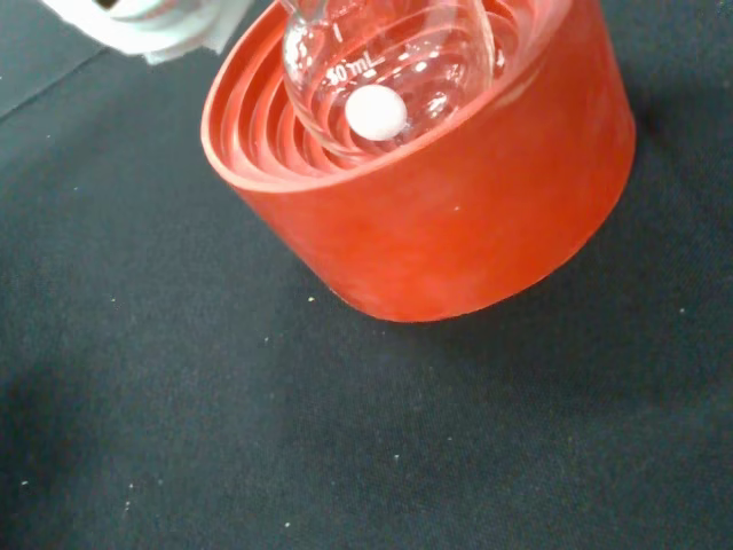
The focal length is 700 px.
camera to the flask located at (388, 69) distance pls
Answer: Its depth is about 152 mm.
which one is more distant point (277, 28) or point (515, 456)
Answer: Point (277, 28) is further away.
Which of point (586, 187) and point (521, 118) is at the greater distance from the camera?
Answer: My answer is point (586, 187).
